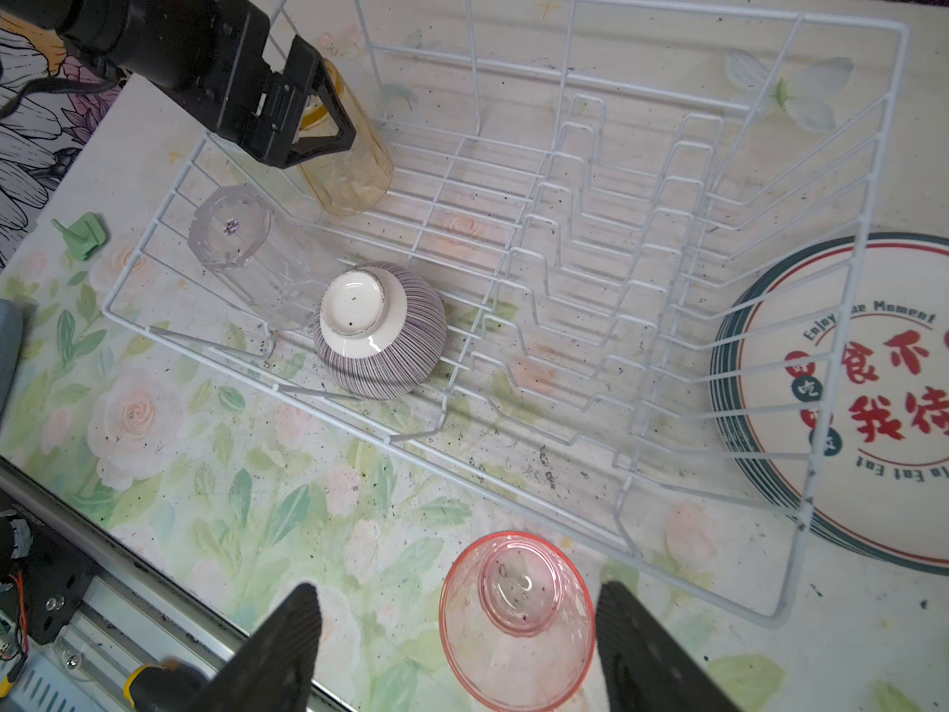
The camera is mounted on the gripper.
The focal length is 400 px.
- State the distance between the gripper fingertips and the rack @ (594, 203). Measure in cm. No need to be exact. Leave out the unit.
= 36
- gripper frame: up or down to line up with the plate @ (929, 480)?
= down
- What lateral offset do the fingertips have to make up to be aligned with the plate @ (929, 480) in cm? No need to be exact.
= right: 29
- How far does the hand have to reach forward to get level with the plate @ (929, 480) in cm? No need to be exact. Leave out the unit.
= 13
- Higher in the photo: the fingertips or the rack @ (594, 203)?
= the rack @ (594, 203)
